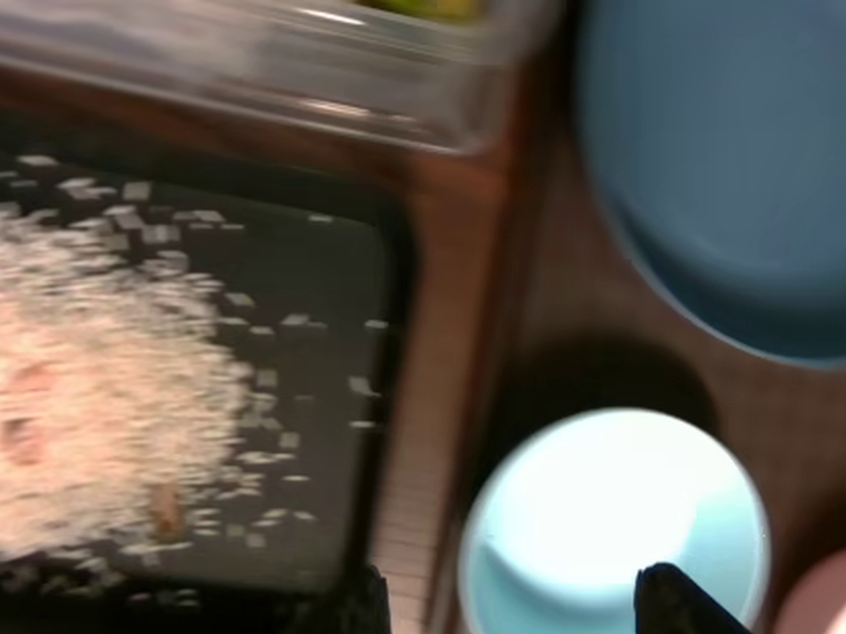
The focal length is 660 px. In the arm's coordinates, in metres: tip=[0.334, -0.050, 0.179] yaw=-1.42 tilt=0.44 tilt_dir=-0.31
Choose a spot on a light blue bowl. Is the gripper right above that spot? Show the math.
Light blue bowl: at (620, 495)
Spot straight below the gripper: (414, 416)
Offset right in the image ≈ 0.091 m
Offset up in the image ≈ -0.036 m
Image right, in the arm's axes = (cos(yaw), sin(yaw)) = (cos(-1.42), sin(-1.42)) = (0.150, -0.989)
Image up, in the arm's axes = (-sin(yaw), cos(yaw)) = (0.989, 0.150)
Move = offset right · image right + offset up · image up = 0.091 · (0.150, -0.989) + (-0.036) · (0.989, 0.150) = (-0.022, -0.095) m
Goal = tip + move = (0.334, -0.050) + (-0.022, -0.095) = (0.312, -0.145) m
Distance to move = √((-0.022)² + (-0.095)²) = 0.098 m
Lined up (within 0.02 m)? 0.098 ≥ 0.02, so no
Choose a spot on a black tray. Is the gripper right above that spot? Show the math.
Black tray: at (314, 254)
Spot straight below the gripper: (414, 416)
Offset right in the image ≈ -0.039 m
Offset up in the image ≈ 0.067 m
Image right, in the arm's axes = (cos(yaw), sin(yaw)) = (cos(-1.42), sin(-1.42)) = (0.150, -0.989)
Image up, in the arm's axes = (-sin(yaw), cos(yaw)) = (0.989, 0.150)
Move = offset right · image right + offset up · image up = -0.039 · (0.150, -0.989) + 0.067 · (0.989, 0.150) = (0.060, 0.049) m
Goal = tip + move = (0.334, -0.050) + (0.060, 0.049) = (0.394, -0.001) m
Distance to move = √(0.060² + 0.049²) = 0.077 m
Lined up (within 0.02 m)? 0.077 ≥ 0.02, so no
